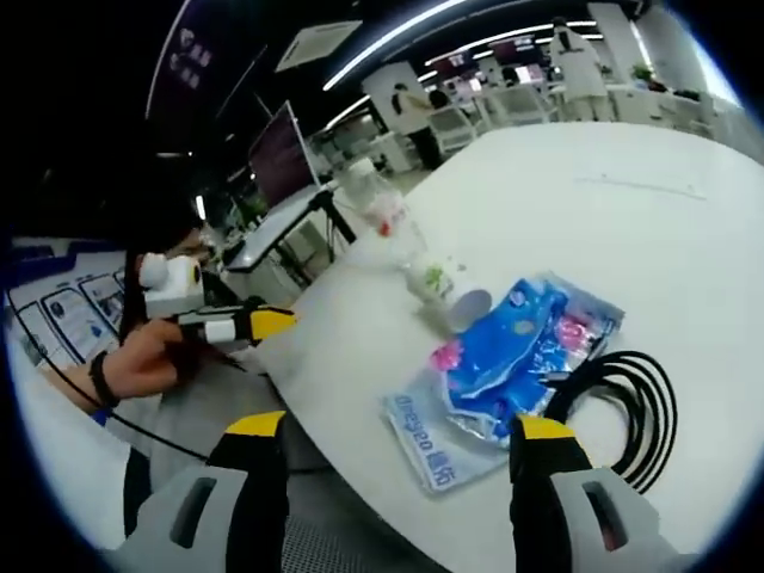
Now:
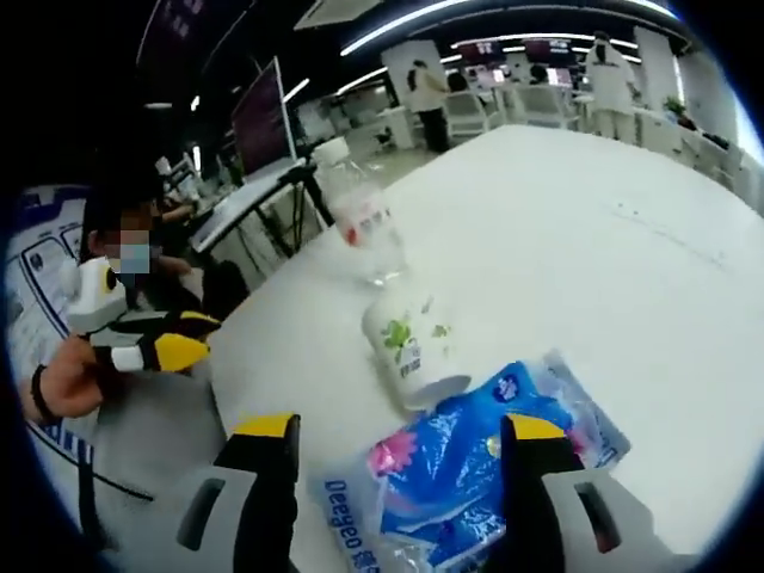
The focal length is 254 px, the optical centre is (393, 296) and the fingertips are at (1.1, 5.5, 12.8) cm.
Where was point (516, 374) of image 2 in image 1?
[522, 287]
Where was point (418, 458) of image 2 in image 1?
[466, 355]
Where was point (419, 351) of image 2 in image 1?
[450, 279]
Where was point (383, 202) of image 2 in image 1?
[404, 202]
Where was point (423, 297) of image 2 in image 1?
[447, 254]
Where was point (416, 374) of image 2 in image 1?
[451, 293]
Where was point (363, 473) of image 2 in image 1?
[426, 376]
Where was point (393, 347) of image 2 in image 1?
[433, 283]
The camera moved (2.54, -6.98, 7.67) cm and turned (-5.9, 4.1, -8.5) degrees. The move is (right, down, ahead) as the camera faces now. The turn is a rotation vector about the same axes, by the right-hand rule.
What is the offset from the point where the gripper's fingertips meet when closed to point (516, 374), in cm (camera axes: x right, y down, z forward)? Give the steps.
In image 1: (522, 287)
Lens distortion: too large to triangulate
Estimated depth ≈ 15.7 cm
Right of the camera ≈ 8.6 cm
Down from the camera ≈ 5.5 cm
Offset = (right, down, depth) - fingertips = (8.6, 5.5, 15.7) - (1.1, 5.5, 12.8) = (7.5, 0.0, 2.9) cm
Between the fingers? no
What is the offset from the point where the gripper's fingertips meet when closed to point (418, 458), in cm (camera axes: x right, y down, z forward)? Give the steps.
In image 1: (466, 355)
Lens distortion: too large to triangulate
Estimated depth ≈ 14.0 cm
Right of the camera ≈ 1.7 cm
Down from the camera ≈ 10.6 cm
Offset = (right, down, depth) - fingertips = (1.7, 10.6, 14.0) - (1.1, 5.5, 12.8) = (0.6, 5.1, 1.2) cm
Between the fingers? no
